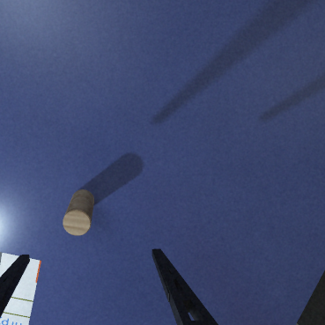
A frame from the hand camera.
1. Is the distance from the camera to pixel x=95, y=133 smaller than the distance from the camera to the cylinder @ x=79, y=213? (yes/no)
No
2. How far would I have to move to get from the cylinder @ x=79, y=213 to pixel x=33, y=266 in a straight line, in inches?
4.1 inches
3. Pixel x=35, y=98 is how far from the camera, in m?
0.187 meters
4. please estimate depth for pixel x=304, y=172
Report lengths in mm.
254 millimeters
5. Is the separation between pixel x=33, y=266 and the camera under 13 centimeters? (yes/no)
No
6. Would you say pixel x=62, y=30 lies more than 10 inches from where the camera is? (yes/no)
No
